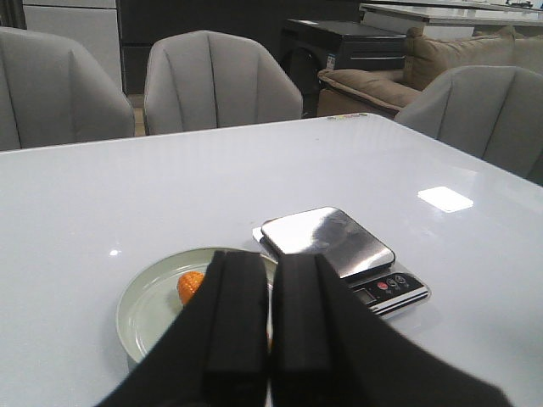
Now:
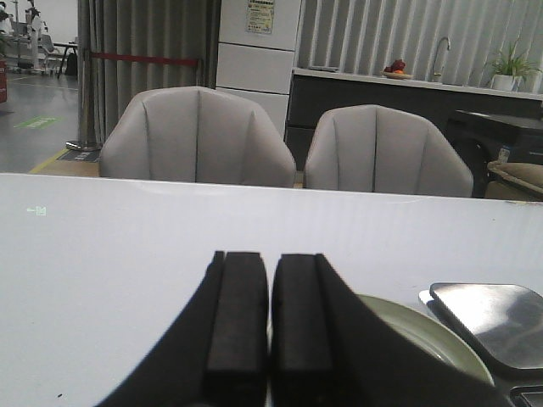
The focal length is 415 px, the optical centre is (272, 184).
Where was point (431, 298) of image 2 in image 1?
[262, 235]
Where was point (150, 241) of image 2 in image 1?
out of view
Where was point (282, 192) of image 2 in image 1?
[121, 145]
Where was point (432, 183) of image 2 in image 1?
[268, 106]
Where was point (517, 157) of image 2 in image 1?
[341, 63]
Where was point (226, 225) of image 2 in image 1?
[63, 197]
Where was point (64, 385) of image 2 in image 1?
out of view
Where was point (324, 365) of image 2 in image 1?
on the gripper
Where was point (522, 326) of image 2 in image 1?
[329, 245]
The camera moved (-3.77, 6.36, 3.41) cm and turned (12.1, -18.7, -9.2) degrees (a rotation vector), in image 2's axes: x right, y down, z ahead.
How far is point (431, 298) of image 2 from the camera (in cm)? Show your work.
Match in image 1: (262, 235)
Lens distortion: small
Corrected for the turn = (262, 235) rotated by (-12.1, 18.7, 9.2) degrees = (388, 342)
Parallax in y = 342 - 298 = 44 px
Pixels from centre = 342 - 184 = 158 px
Depth = (focal length * move down - pixels from centre * move ahead) / parallax = (415 * 6.36 - 158 * 3.41) / 44 = (2639.4 - 538.78) / 44 = 2100.62 / 44 = 47.7 cm
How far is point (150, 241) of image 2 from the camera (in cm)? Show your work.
Match in image 1: out of view, so can't triangulate
Depth by eye: about 59.9 cm
